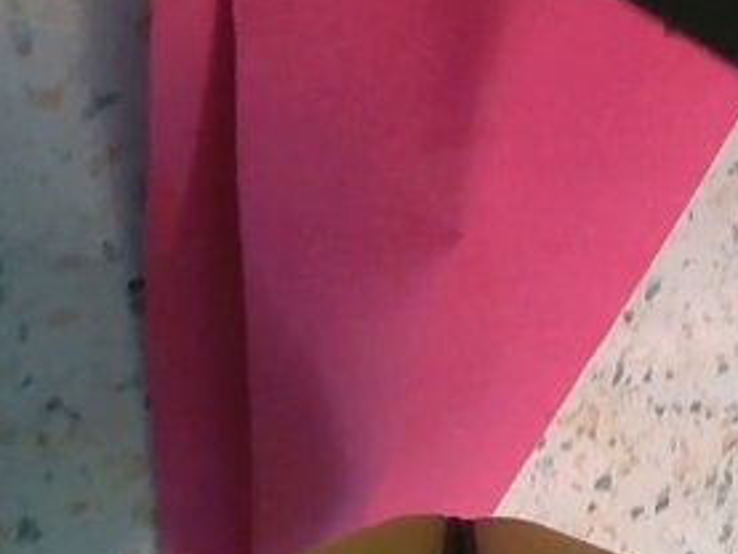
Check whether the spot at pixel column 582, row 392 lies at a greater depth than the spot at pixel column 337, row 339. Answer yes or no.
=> yes
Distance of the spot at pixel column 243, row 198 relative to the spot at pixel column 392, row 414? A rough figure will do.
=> 3cm
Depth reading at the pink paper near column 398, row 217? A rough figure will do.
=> 11cm
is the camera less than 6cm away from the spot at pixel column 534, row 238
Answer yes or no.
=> no
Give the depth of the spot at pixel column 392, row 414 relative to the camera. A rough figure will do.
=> 12cm
